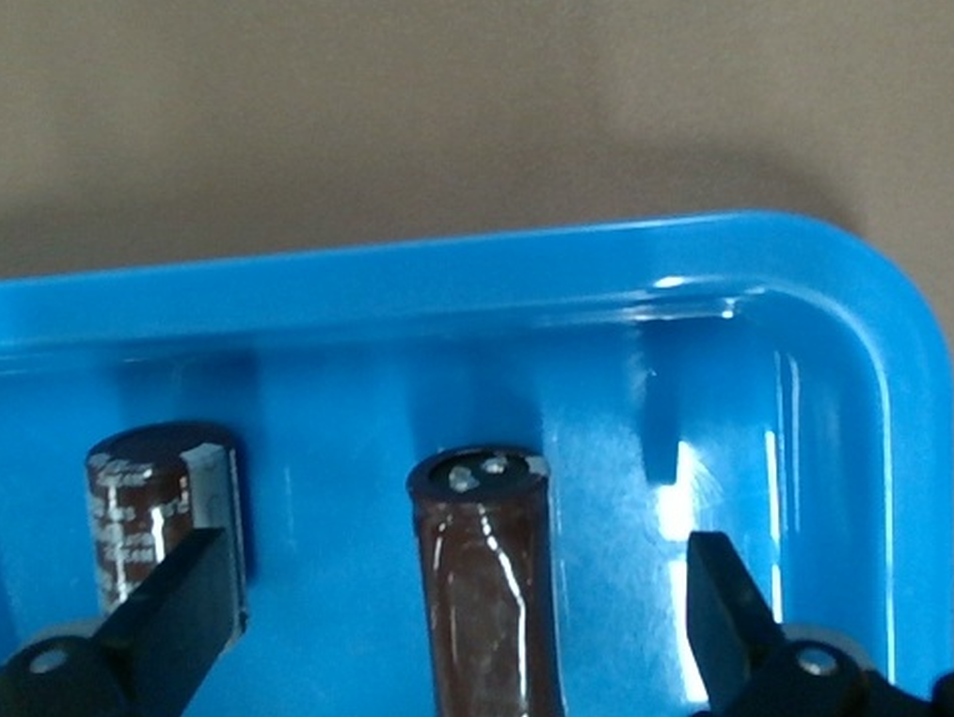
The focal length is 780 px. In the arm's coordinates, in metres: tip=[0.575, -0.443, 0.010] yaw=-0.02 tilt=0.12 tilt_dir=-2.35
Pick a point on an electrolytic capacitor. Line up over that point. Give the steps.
Electrolytic capacitor: at (495, 602)
Going straight down, the gripper lands at: (458, 572)
Gap right in the picture ≈ 0.009 m
Gap up in the picture ≈ 0.003 m
Picture right, in the arm's axes = (cos(yaw), sin(yaw)) = (cos(-0.02), sin(-0.02)) = (1.000, -0.020)
Picture up, in the arm's axes = (-sin(yaw), cos(yaw)) = (0.020, 1.000)
Move = gap right × picture right + gap up × picture up = 0.009 × (1.000, -0.020) + 0.003 × (0.020, 1.000) = (0.009, 0.003) m
New position = tip + move = (0.575, -0.443) + (0.009, 0.003) = (0.584, -0.440) m
Length of the move = √(0.009² + 0.003²) = 0.009 m
Lined up before the move (within 0.02 m)? 0.009 < 0.02, so yes
